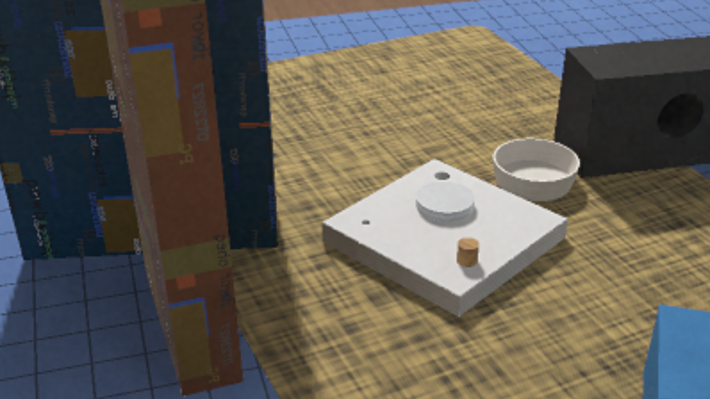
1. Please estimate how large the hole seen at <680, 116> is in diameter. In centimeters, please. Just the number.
3
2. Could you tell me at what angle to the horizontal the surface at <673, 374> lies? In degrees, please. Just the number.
0
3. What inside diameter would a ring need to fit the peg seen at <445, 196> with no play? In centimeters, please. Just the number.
3
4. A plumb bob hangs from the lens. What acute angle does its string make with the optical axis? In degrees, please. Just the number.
58
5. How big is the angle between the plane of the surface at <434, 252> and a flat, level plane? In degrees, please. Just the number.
0
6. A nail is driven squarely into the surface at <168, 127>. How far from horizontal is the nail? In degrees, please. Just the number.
0
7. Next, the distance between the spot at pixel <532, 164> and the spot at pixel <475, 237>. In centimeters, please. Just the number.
11
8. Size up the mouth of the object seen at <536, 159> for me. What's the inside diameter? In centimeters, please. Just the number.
5
